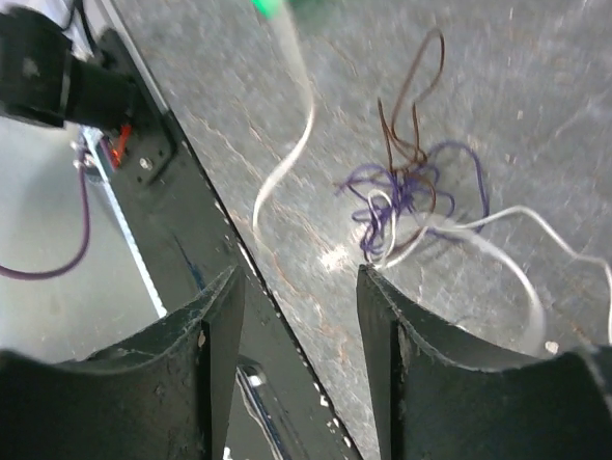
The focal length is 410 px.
Query: Guess how far the spot at column 197, row 308 is from the lens. (in centimeters) A rough figure will do. Return JSON.
Result: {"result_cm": 10}
Query: Which of the spot at column 331, row 399 and the spot at column 170, row 287 is at the front, depth-wise? Return JSON.
Result: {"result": "spot at column 331, row 399"}
Query: Compared with the spot at column 488, row 233, is the spot at column 306, row 278 farther from the camera? Return JSON.
Result: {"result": true}
Query: I'd like to know the distance between the spot at column 409, row 142 and the spot at column 488, row 233. (in centimeters) A rough figure will do. Return JSON.
Result: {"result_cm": 8}
